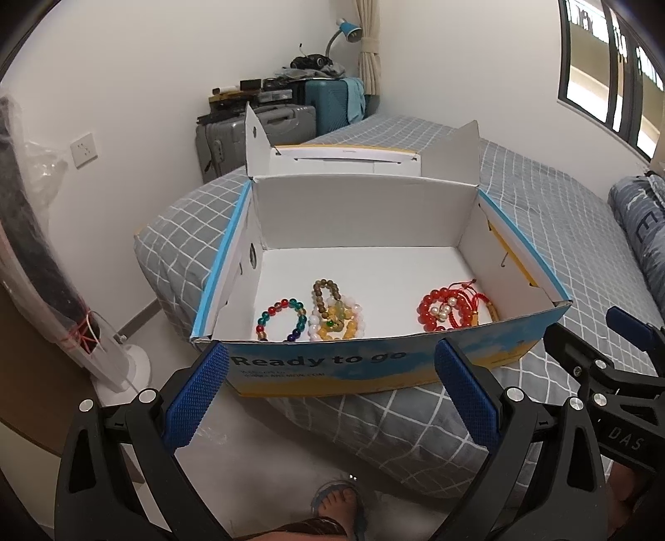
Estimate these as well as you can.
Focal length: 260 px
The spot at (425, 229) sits 0.379 metres from the camera.
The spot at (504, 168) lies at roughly 0.831 metres from the camera.
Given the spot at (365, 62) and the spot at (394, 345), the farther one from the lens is the spot at (365, 62).
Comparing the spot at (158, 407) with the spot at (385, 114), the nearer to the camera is the spot at (158, 407).
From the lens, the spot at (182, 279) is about 0.363 metres away.
